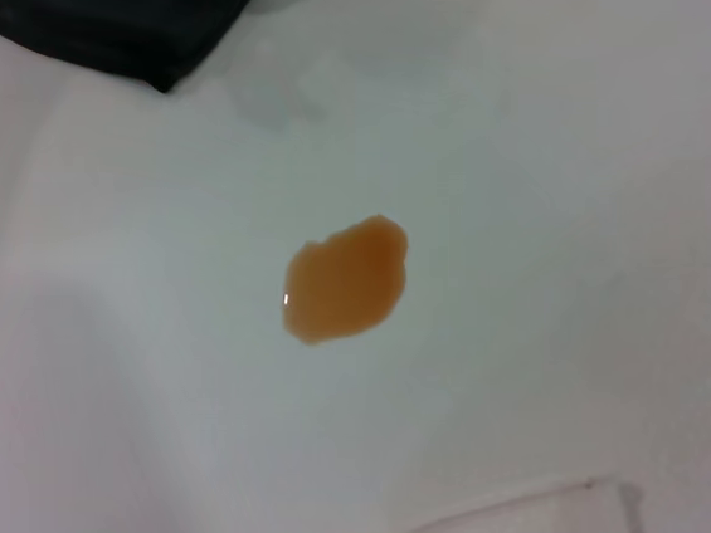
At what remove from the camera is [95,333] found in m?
0.270

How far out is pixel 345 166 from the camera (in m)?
0.286

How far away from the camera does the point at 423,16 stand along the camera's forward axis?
1.028 ft

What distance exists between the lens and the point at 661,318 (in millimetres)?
245

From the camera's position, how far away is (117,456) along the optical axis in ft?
0.817

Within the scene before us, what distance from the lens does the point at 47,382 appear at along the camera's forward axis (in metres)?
0.264

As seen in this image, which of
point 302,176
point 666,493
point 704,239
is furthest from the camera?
point 302,176

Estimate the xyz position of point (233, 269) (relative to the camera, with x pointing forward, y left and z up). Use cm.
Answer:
(27.3, 4.4, -0.1)

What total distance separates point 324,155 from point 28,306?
0.121 metres

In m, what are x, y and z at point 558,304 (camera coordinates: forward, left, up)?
(0.251, -0.067, -0.013)

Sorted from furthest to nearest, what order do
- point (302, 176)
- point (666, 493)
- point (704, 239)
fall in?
point (302, 176), point (704, 239), point (666, 493)

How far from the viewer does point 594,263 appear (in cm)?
25.6

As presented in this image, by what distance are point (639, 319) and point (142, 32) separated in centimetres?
21.9

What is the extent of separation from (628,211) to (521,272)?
43 millimetres

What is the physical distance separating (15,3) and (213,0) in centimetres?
8.8

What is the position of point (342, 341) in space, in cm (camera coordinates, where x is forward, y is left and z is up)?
(25.6, 0.4, -2.5)

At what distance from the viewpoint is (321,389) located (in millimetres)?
249

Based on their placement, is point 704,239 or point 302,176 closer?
point 704,239

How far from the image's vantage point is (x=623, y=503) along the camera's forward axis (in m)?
0.222

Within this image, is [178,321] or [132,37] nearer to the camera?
[178,321]

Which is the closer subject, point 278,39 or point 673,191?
point 673,191

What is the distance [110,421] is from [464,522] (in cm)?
12.0

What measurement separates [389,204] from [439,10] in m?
0.093
